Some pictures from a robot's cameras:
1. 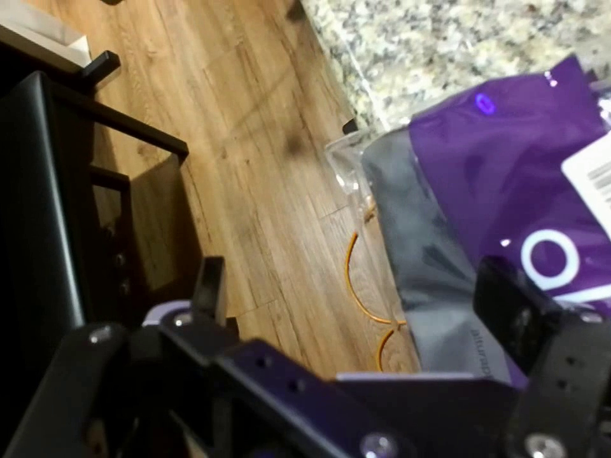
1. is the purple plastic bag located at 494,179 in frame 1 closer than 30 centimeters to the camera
Yes
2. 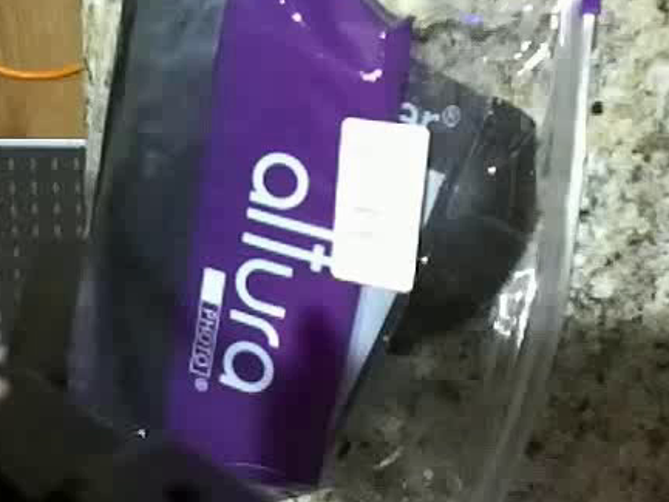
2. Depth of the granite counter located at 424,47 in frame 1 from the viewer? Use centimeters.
Looking through the camera, the granite counter located at 424,47 in frame 1 is about 21.1 centimeters away.
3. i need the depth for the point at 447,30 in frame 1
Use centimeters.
The point at 447,30 in frame 1 has a depth from the camera of 20.8 centimeters.
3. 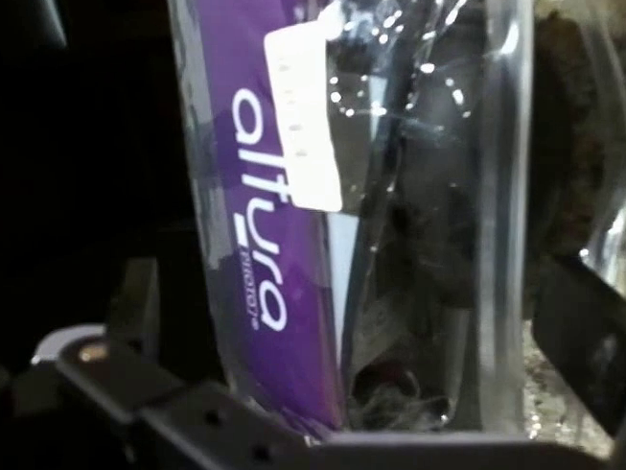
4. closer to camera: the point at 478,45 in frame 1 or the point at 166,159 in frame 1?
In the depth comparison of the point at 478,45 in frame 1 and the point at 166,159 in frame 1, the closer one is the point at 478,45 in frame 1.
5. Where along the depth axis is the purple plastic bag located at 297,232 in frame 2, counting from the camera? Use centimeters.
Seen from the camera, the purple plastic bag located at 297,232 in frame 2 lies at a depth of 35.3 centimeters.
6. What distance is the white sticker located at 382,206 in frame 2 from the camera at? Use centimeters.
The distance between the lens and the white sticker located at 382,206 in frame 2 is 34.4 centimeters.
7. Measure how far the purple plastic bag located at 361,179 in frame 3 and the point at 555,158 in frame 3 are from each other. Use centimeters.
The vector from the purple plastic bag located at 361,179 in frame 3 to the point at 555,158 in frame 3 has a length of 6.6 centimeters.
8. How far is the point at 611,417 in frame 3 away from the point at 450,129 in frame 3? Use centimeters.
Straight-line distance, the point at 611,417 in frame 3 to the point at 450,129 in frame 3: 8.6 centimeters.
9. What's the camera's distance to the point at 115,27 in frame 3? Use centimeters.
Relative to the camera, the point at 115,27 in frame 3 sits at a depth of 100.3 centimeters.
